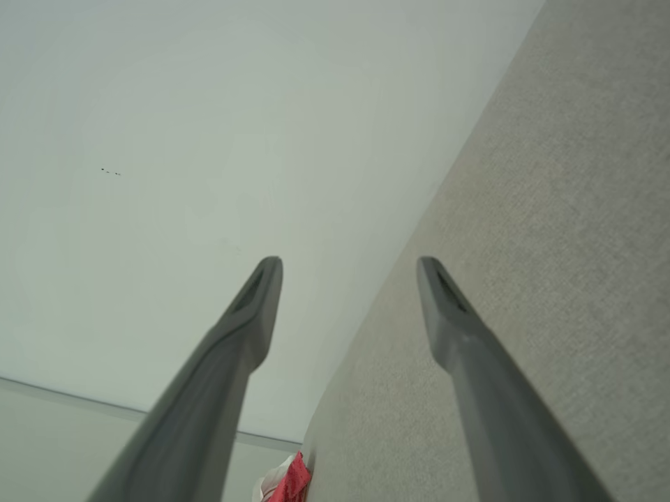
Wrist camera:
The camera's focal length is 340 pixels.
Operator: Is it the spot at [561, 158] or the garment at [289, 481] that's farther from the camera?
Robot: the garment at [289, 481]
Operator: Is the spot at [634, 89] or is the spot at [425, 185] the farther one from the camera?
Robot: the spot at [425, 185]
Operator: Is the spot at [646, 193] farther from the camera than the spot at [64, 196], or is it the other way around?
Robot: the spot at [64, 196]
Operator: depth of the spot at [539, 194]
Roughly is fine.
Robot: 23 centimeters
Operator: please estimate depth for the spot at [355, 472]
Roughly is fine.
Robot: 38 centimeters
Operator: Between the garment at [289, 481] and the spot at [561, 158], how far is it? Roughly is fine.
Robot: 59 centimeters
